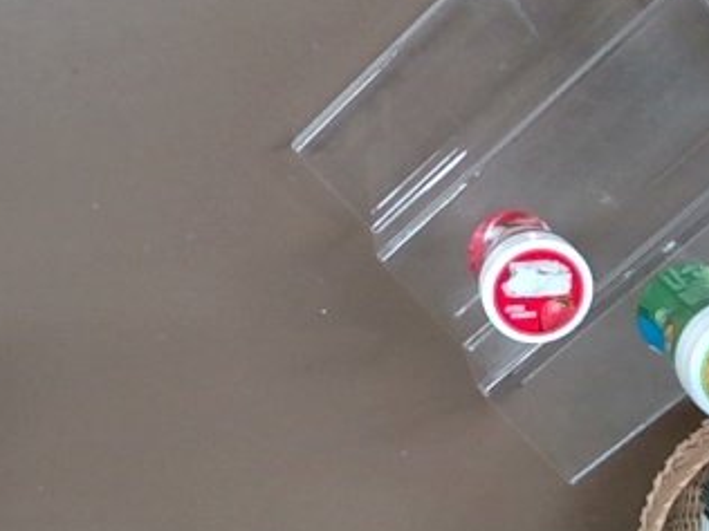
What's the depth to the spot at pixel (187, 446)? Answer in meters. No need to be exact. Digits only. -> 0.64
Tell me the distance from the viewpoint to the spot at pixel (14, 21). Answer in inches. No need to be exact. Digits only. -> 22
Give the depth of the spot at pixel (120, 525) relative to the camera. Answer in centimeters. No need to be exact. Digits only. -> 66
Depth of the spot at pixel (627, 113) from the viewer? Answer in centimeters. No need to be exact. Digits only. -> 49
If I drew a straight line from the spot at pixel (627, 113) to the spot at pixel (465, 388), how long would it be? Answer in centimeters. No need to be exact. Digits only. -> 23
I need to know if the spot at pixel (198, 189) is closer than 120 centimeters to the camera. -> Yes
